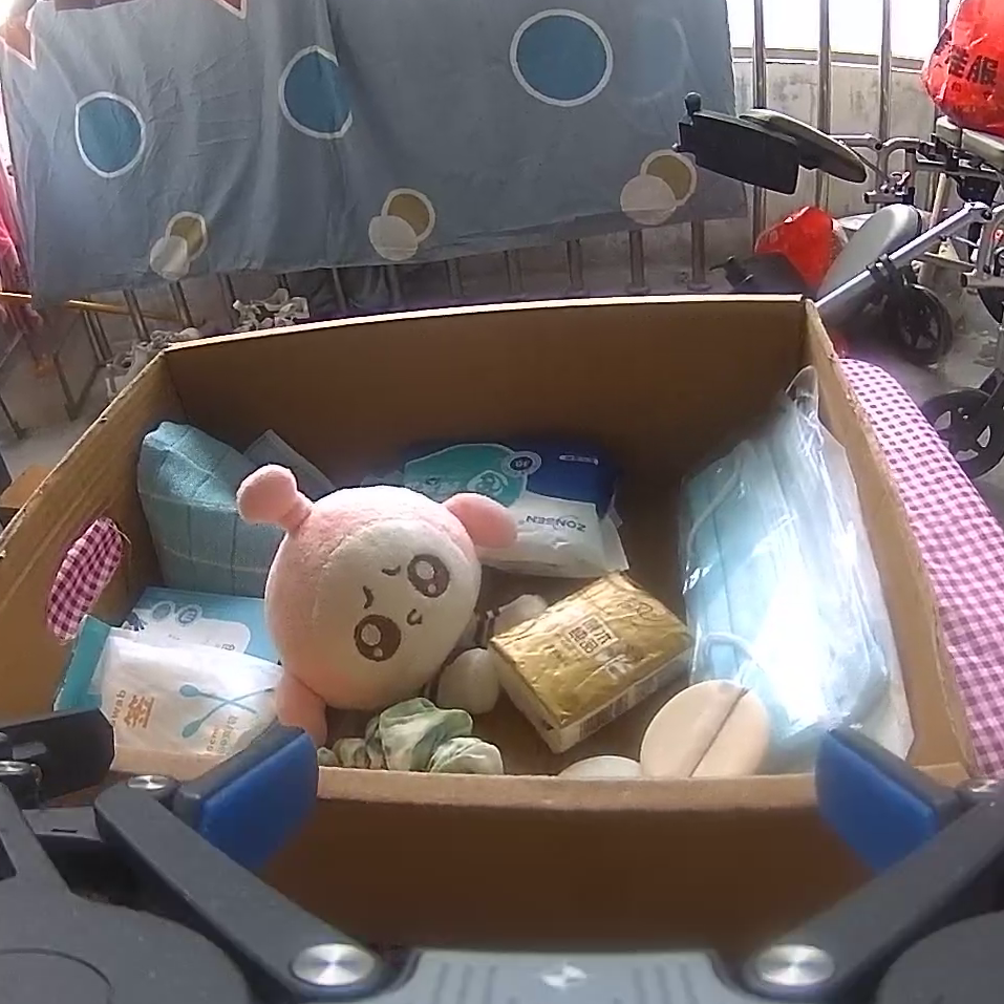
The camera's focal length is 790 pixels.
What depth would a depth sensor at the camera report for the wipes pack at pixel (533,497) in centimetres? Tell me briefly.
That's 39.1 cm.
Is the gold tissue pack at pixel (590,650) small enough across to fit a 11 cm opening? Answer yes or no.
yes
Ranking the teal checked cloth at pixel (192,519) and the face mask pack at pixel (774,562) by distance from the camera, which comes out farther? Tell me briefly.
The teal checked cloth, it's more distant.
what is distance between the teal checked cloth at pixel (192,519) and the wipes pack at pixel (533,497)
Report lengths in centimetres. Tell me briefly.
18.5 cm
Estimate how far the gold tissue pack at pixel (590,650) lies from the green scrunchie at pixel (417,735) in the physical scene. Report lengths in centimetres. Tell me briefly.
Looks like 8.2 cm.
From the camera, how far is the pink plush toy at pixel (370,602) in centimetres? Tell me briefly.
About 31.1 cm.
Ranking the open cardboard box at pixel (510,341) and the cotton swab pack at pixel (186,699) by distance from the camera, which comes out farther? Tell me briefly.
It's the open cardboard box.
